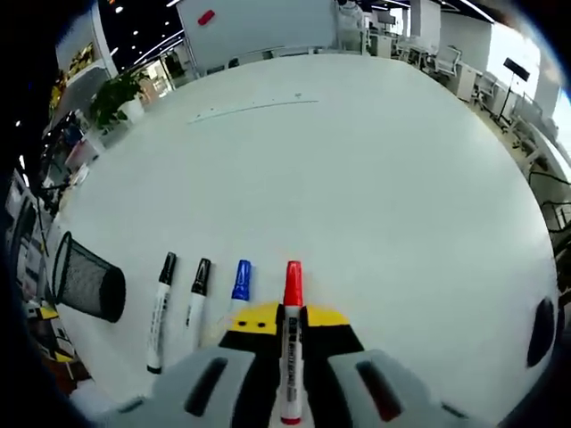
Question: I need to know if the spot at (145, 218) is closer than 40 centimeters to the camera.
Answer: Yes

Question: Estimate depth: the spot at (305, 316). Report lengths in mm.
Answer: About 89 millimeters from the camera.

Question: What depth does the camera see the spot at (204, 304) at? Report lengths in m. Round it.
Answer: Around 0.13 meters.

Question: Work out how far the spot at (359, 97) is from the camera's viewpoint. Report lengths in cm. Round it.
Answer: Roughly 29 centimeters.

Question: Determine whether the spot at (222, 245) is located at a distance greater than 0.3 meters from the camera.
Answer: No

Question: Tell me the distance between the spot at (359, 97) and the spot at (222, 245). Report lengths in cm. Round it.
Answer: Somewhere around 34 centimeters.

